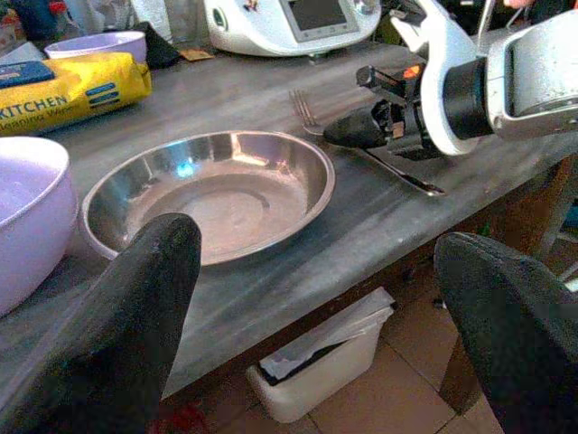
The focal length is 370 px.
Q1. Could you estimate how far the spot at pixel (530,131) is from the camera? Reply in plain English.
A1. The camera is 19.7 cm from the spot at pixel (530,131).

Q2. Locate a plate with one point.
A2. (211,189)

